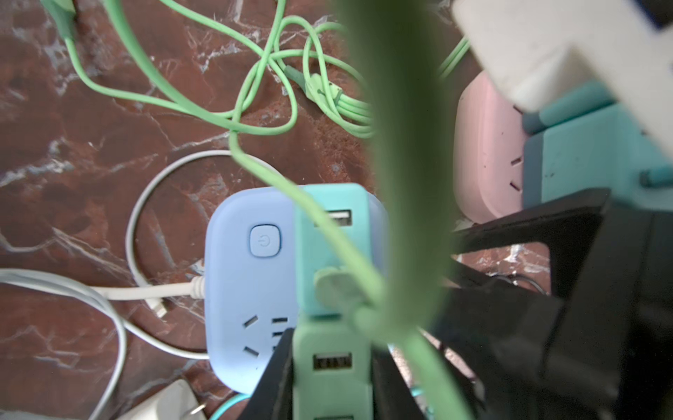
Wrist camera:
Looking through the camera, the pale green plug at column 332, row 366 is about 7.5 centimeters away.
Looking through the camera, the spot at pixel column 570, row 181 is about 10.6 centimeters away.
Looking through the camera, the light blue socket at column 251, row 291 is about 11.8 centimeters away.
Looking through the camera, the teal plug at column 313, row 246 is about 7.8 centimeters away.
